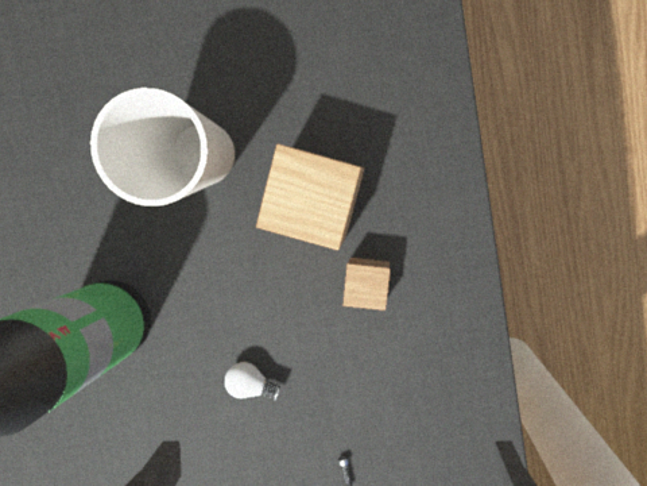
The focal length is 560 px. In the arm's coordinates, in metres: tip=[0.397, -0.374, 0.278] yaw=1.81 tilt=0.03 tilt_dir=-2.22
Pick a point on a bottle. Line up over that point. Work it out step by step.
Bottle: pixel (45, 355)
Where the gripper would land: (369, 279)
Error right in the image ≈ -0.186 m
Error up in the image ≈ -0.026 m
Image right, in the arm's axes = (cos(yaw), sin(yaw)) = (cos(1.81), sin(1.81)) = (-0.237, 0.972)
Image up, in the arm's axes = (-sin(yaw), cos(yaw)) = (-0.972, -0.237)
Move = error right * image right + error up * image up = -0.186 * (-0.237, 0.972) + (-0.026) * (-0.972, -0.237) = (0.069, -0.175) m
Target = tip + move = (0.397, -0.374) + (0.069, -0.175) = (0.466, -0.549) m
Length of the move = sqrt(0.069^2 + (-0.175)^2) = 0.188 m
Lined up before the move (within 0.02 m)? 0.188 >= 0.02, so no
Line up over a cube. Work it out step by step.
Cube: pixel (367, 284)
Where the gripper would land: (369, 279)
Error right in the image ≈ -0.002 m
Error up in the image ≈ -0.004 m
Image right, in the arm's axes = (cos(yaw), sin(yaw)) = (cos(1.81), sin(1.81)) = (-0.237, 0.972)
Image up, in the arm's axes = (-sin(yaw), cos(yaw)) = (-0.972, -0.237)
Move = error right * image right + error up * image up = -0.002 * (-0.237, 0.972) + (-0.004) * (-0.972, -0.237) = (0.004, -0.001) m
Target = tip + move = (0.397, -0.374) + (0.004, -0.001) = (0.401, -0.375) m
Length of the move = sqrt(0.004^2 + (-0.001)^2) = 0.004 m
Lined up before the move (within 0.02 m)? 0.004 < 0.02, so yes
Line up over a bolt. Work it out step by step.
Bolt: pixel (345, 469)
Where the gripper would land: (369, 279)
Error right in the image ≈ -0.020 m
Error up in the image ≈ -0.168 m
Image right, in the arm's axes = (cos(yaw), sin(yaw)) = (cos(1.81), sin(1.81)) = (-0.237, 0.972)
Image up, in the arm's axes = (-sin(yaw), cos(yaw)) = (-0.972, -0.237)
Move = error right * image right + error up * image up = -0.020 * (-0.237, 0.972) + (-0.168) * (-0.972, -0.237) = (0.168, 0.020) m
Target = tip + move = (0.397, -0.374) + (0.168, 0.020) = (0.565, -0.354) m
Length of the move = sqrt(0.168^2 + 0.020^2) = 0.169 m
Lined up before the move (within 0.02 m)? 0.169 >= 0.02, so no
